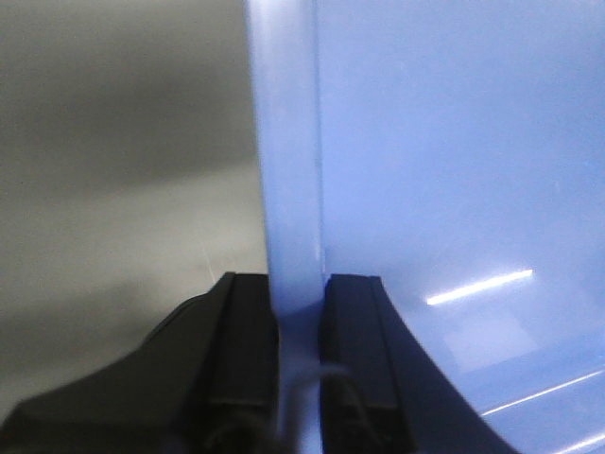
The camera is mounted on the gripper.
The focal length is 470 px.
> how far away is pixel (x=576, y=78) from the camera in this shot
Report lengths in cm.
14.9 cm
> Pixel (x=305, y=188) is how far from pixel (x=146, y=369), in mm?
45 mm
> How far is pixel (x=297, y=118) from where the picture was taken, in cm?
8.9 cm
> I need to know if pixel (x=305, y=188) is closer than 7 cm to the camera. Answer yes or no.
no
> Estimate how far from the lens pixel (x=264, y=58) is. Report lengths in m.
0.086 m
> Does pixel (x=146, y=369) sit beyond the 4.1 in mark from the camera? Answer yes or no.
no
